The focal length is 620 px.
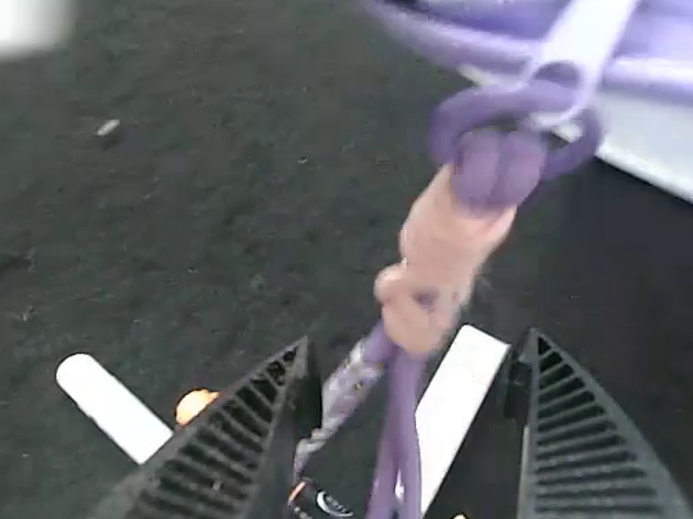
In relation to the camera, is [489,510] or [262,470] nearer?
[262,470]

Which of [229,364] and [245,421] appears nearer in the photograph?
[245,421]

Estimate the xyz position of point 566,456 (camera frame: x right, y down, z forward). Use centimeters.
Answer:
(3.4, 3.0, 9.3)

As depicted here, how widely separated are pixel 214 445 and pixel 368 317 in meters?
0.14

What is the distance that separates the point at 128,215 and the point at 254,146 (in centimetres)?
6.8

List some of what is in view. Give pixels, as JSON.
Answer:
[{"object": "zip cord", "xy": [398, 478]}]

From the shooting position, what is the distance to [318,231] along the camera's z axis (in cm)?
26.9

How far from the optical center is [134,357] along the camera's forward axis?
0.23 m

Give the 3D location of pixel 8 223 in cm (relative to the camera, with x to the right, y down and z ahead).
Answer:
(-14.8, -1.5, 28.8)

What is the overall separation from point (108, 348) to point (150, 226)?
6.5 centimetres

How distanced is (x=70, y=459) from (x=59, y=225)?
11.8 centimetres

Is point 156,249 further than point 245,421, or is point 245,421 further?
point 156,249

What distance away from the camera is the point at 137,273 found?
25.9cm

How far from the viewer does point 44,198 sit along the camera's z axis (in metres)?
0.30

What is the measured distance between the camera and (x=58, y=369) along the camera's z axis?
0.23 m

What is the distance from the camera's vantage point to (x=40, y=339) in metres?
0.24

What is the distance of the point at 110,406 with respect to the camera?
0.697ft

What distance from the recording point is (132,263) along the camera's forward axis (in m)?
0.26
